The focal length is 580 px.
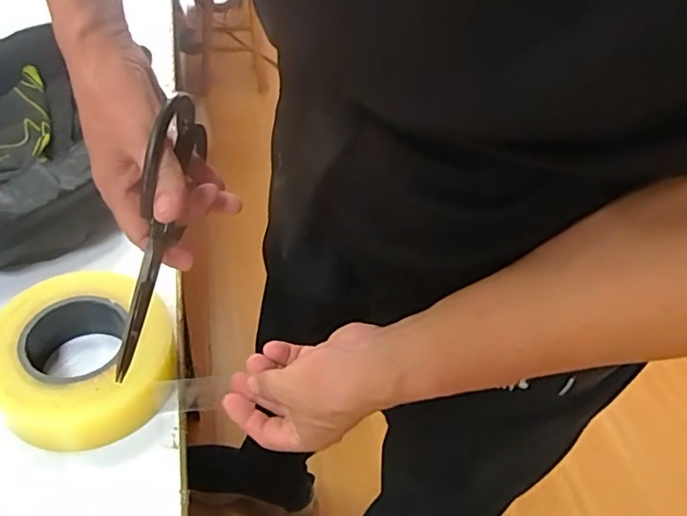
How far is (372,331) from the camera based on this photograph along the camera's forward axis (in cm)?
37.2

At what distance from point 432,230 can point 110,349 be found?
288 millimetres

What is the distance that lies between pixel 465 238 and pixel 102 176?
0.729 ft

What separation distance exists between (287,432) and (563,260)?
210 mm

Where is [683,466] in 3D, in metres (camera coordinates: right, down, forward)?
(0.743, 0.469, 1.400)

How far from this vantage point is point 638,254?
0.292 metres

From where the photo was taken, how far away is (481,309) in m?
0.331

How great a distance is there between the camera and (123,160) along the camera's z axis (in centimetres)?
33.9

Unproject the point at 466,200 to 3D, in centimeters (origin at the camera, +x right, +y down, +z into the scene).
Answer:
(6.4, -3.0, 33.0)

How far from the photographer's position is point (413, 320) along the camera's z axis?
356 mm

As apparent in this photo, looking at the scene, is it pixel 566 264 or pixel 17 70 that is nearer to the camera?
pixel 566 264

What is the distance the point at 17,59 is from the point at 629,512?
4.515 feet

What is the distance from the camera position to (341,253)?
1.420 ft

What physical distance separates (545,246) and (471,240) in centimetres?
4.0

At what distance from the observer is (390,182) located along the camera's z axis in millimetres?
345

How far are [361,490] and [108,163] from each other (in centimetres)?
88.6

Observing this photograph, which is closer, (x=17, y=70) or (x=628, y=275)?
(x=628, y=275)

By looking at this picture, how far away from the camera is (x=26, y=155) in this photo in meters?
0.597

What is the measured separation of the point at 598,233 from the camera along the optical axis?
30.9 centimetres

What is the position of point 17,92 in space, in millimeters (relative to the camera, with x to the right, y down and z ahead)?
(-418, -213, 694)
